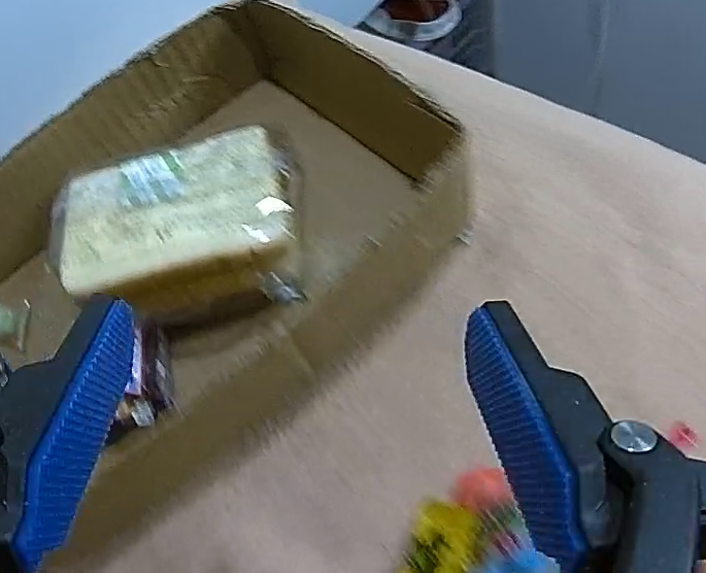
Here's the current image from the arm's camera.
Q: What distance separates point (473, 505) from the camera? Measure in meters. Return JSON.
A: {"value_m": 0.222}
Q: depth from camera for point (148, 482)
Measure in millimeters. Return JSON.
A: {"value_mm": 228}
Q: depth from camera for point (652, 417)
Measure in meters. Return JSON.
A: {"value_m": 0.232}
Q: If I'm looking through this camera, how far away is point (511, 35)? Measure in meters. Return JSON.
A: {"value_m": 0.813}
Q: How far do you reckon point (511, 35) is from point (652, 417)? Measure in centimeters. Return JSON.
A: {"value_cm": 71.1}
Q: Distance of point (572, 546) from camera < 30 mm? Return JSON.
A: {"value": false}
